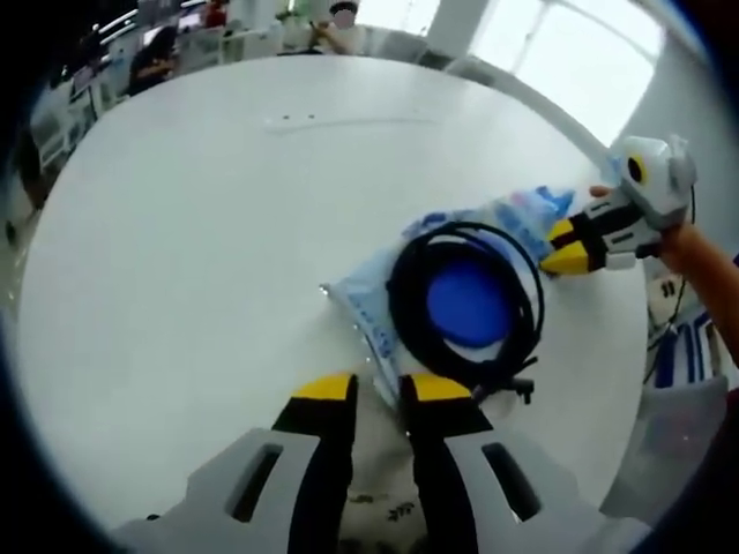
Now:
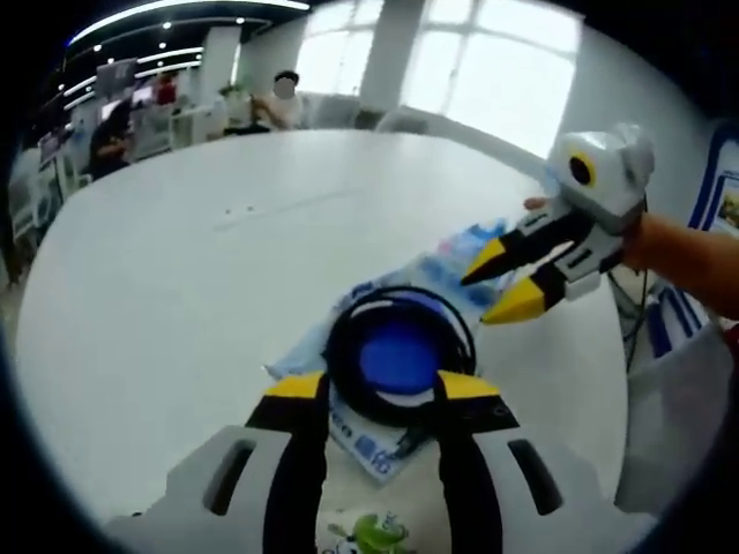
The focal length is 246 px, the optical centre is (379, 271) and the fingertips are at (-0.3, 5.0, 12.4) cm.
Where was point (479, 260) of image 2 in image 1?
[552, 232]
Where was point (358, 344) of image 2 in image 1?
[427, 280]
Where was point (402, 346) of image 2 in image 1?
[474, 291]
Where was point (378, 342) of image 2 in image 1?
[449, 281]
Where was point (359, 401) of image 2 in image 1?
[425, 345]
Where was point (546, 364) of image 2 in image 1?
[582, 339]
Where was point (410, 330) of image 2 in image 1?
[485, 275]
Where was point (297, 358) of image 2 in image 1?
[360, 282]
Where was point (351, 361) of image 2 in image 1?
[419, 299]
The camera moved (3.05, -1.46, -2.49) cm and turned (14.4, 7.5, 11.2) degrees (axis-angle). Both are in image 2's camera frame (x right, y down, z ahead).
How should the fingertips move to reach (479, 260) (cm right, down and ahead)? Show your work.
Match in image 1: (552, 232)
Lens distortion: too large to triangulate
Depth: about 19.8 cm
Right of the camera: about 8.6 cm
Down from the camera: about -0.9 cm
Offset = (right, down, depth) - fingertips = (8.6, -0.9, 19.8) - (-0.3, 5.0, 12.4) = (8.9, -5.9, 7.4) cm
Between the fingers? no
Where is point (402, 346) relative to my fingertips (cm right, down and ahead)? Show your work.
Match in image 1: (474, 291)
Lens distortion: too large to triangulate
Depth: about 18.0 cm
Right of the camera: about 1.7 cm
Down from the camera: about 5.8 cm
Offset = (right, down, depth) - fingertips = (1.7, 5.8, 18.0) - (-0.3, 5.0, 12.4) = (2.0, 0.8, 5.6) cm
Between the fingers? no
